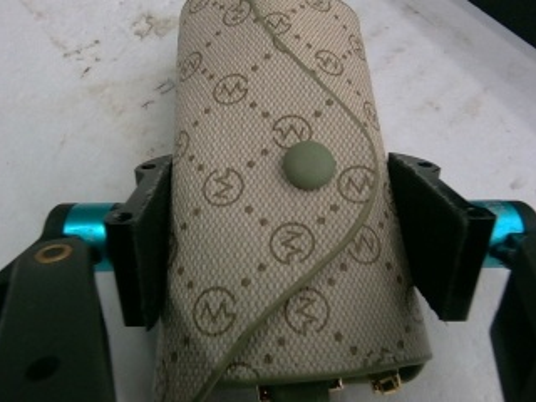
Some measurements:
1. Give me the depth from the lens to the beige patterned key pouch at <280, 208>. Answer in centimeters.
7.1 centimeters
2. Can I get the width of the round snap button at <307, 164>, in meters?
0.010 meters
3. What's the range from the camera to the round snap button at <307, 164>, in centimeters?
7.1 centimeters
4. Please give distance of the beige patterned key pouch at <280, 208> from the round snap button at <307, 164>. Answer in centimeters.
1.0 centimeters
